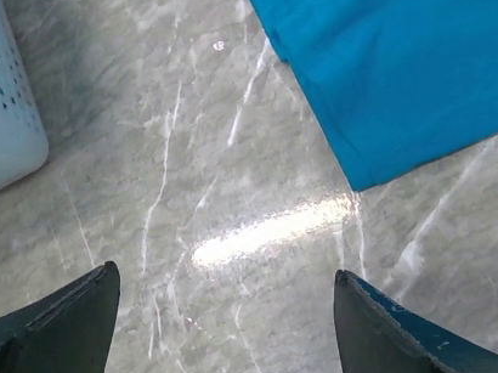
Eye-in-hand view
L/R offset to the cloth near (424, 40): Right 10.7 cm
